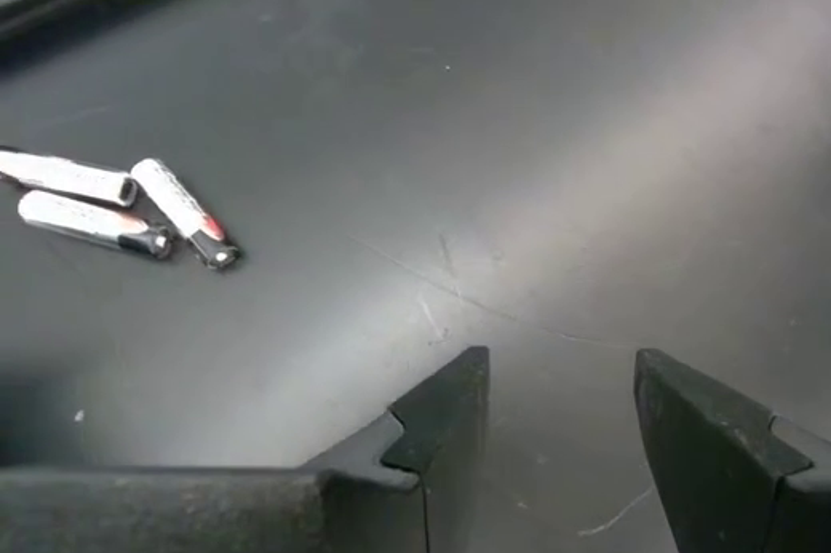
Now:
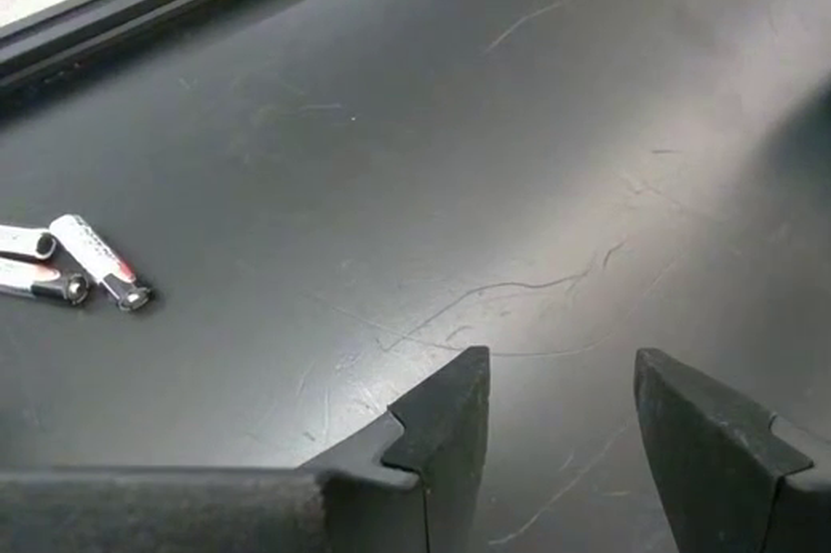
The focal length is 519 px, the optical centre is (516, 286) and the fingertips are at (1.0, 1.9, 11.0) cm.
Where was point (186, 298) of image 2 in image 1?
[269, 255]
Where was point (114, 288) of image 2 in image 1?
[202, 245]
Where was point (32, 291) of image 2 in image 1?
[119, 243]
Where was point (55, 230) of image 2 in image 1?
[138, 176]
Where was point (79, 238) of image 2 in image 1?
[164, 187]
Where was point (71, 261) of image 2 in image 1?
[153, 209]
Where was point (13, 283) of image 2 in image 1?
[97, 232]
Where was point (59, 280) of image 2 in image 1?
[146, 232]
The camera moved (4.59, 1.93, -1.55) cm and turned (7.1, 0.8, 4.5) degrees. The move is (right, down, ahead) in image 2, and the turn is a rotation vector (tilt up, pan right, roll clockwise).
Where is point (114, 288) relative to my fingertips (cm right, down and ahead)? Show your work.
Match in image 1: (202, 245)
Lens distortion: small
Without the rotation = (202, 245) rotated by (-7.1, -0.8, -4.5) degrees = (192, 335)
Parallax in x = 192 - 114 = 78 px
Pixels from centre = 192 - 516 = -324 px
Depth = (focal length * move right - pixels from centre * move ahead) / parallax = (519 * 4.59 - (-324) * (-1.55)) / 78 = (2382.21 - 502.2) / 78 = 1880.01 / 78 = 24.1 cm
Right of the camera: about -19.0 cm
Down from the camera: about 0.1 cm
From the fingertips = (right, down, depth) - fingertips = (-19.0, 0.1, 24.1) - (1.0, 1.9, 11.0) = (-20.0, -1.8, 13.1) cm
Would the fingertips close on that exact spot? no
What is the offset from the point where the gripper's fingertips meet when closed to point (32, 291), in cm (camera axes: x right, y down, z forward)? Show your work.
Match in image 1: (119, 243)
Lens distortion: small
Without the rotation = (119, 243) rotated by (-7.1, -0.8, -4.5) degrees = (107, 339)
Parallax in x = 107 - 32 = 75 px
Pixels from centre = 107 - 516 = -409 px
Depth = (focal length * move right - pixels from centre * move ahead) / parallax = (519 * 4.59 - (-409) * (-1.55)) / 75 = (2382.21 - 633.95) / 75 = 1748.26 / 75 = 23.3 cm
Right of the camera: about -22.0 cm
Down from the camera: about 0.2 cm
From the fingertips = (right, down, depth) - fingertips = (-22.0, 0.2, 23.3) - (1.0, 1.9, 11.0) = (-23.0, -1.7, 12.3) cm
Would the fingertips close on that exact spot? no
